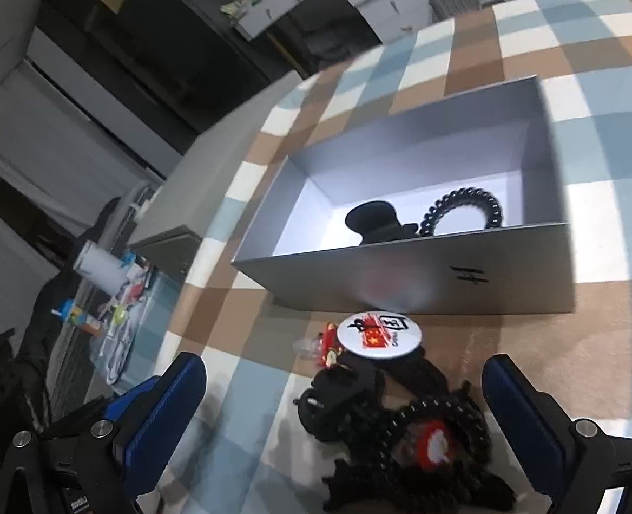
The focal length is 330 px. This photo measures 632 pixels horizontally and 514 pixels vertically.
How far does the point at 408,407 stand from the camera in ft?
0.415

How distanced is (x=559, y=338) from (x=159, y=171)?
3429 millimetres

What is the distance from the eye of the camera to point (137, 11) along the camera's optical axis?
1426 millimetres

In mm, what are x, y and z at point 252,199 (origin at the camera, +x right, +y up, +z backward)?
(-83, 75, -423)

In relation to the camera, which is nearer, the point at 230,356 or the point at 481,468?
the point at 481,468

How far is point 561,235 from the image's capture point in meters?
0.082

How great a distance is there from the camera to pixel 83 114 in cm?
238.6

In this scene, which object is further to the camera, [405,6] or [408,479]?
[405,6]

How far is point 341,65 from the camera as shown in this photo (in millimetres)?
519

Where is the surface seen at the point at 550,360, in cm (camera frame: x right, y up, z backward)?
(9.9, -4.5, -11.2)

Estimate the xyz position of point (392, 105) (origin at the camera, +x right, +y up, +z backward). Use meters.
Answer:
(0.080, 0.163, -0.327)

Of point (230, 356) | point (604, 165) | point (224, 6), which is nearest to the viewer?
point (604, 165)

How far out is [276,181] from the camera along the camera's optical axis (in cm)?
23.4

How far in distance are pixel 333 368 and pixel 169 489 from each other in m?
0.217

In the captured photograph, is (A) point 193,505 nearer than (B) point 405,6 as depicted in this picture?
Yes

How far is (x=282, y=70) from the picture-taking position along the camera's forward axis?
5.933ft

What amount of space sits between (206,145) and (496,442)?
70.4 cm

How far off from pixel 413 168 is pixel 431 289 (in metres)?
0.100

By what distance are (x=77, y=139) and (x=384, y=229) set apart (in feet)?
11.754

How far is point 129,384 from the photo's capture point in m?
0.716

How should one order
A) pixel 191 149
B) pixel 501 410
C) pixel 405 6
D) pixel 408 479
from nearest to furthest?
pixel 501 410 → pixel 408 479 → pixel 191 149 → pixel 405 6

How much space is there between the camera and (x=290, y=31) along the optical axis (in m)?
1.788

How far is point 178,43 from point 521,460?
2.274 metres
